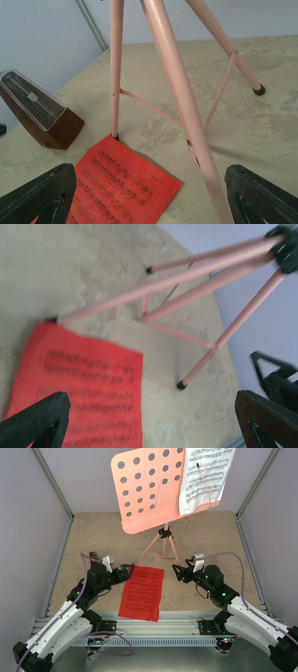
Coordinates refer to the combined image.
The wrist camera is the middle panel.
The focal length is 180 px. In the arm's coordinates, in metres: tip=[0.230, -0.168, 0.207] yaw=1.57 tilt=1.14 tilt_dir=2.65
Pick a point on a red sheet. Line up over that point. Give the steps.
Red sheet: at (79, 388)
Going straight down, the gripper lands at: (38, 418)
Gap right in the picture ≈ 0.042 m
Gap up in the picture ≈ 0.042 m
Picture right, in the arm's axes = (cos(yaw), sin(yaw)) = (cos(1.57), sin(1.57)) = (0.001, 1.000)
Picture up, in the arm's axes = (-sin(yaw), cos(yaw)) = (-1.000, 0.001)
Move = gap right · picture right + gap up · picture up = 0.042 · (0.001, 1.000) + 0.042 · (-1.000, 0.001) = (-0.042, 0.042) m
New position = tip + move = (0.230, -0.168) + (-0.042, 0.042) = (0.188, -0.126) m
Distance to move = √((-0.042)² + 0.042²) = 0.059 m
Already lined up (within 0.02 m)? 0.059 ≥ 0.02, so no
